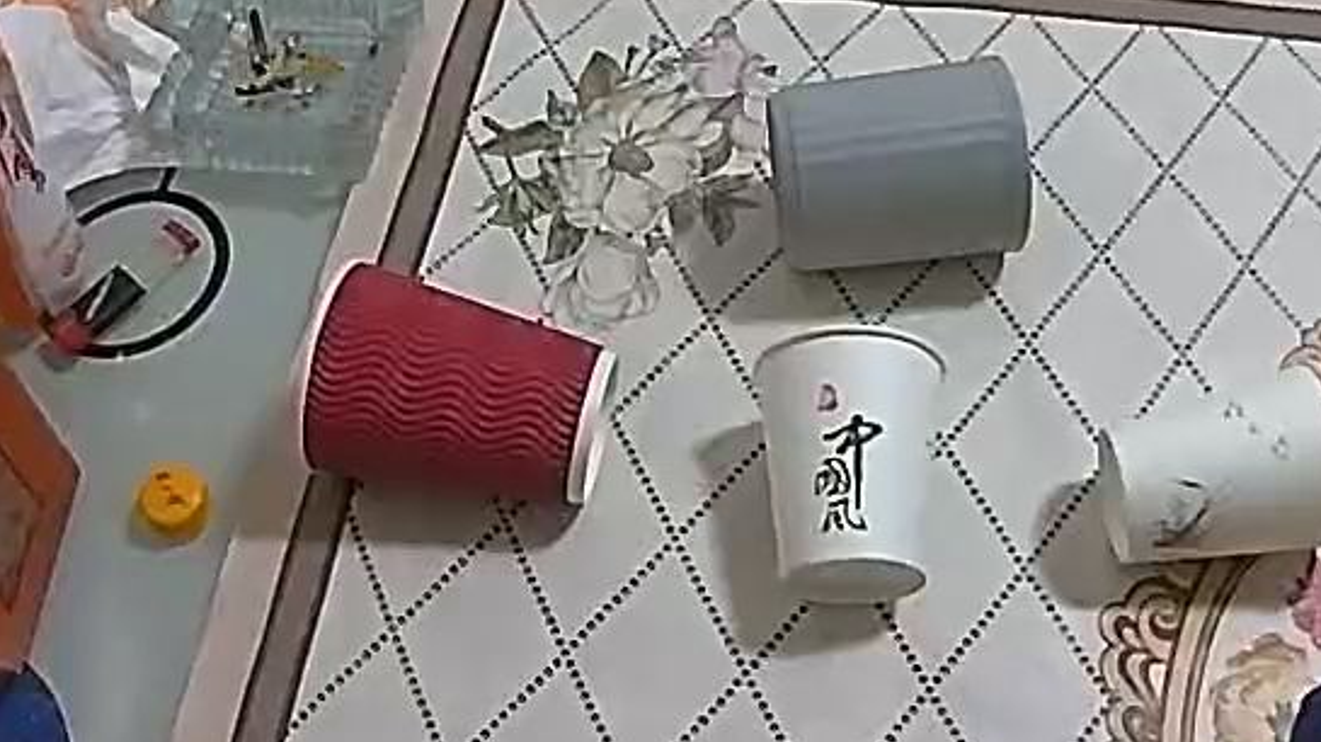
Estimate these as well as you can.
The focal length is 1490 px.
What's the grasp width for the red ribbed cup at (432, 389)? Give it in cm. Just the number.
7.2
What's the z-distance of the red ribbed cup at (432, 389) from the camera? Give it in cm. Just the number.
55.2
